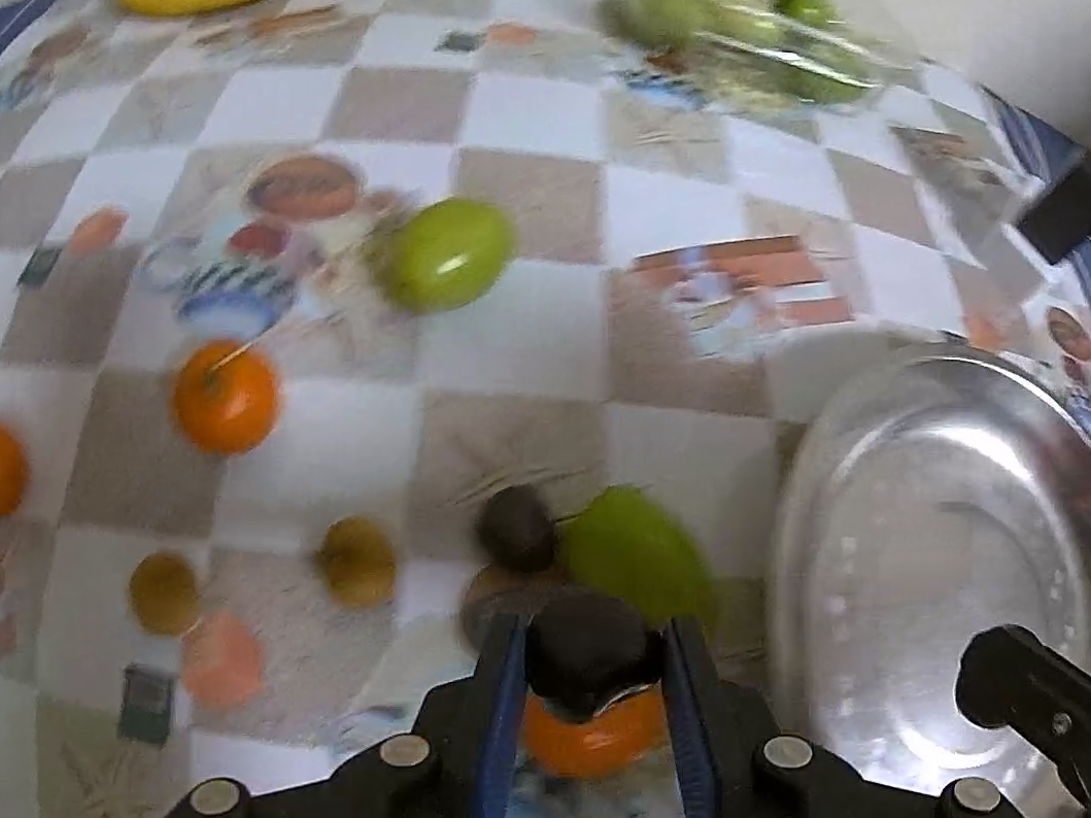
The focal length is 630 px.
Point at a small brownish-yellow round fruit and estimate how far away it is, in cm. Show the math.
Position in the image: (355, 555)
Endpoints: (338, 520), (378, 604)
Apparent size = sqrt((378 - 338)^2 + (604 - 520)^2) = 93 px
True size ≈ 2.7 cm
Depth = focal length * true size / apparent size = 630 * 2.7 / 93 = 18.3 cm
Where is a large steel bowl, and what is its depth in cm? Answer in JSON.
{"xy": [945, 500], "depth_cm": 24.4}
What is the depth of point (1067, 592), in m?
0.242
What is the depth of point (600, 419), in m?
0.224
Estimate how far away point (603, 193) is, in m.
0.262
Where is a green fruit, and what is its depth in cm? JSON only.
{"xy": [441, 262], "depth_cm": 20.0}
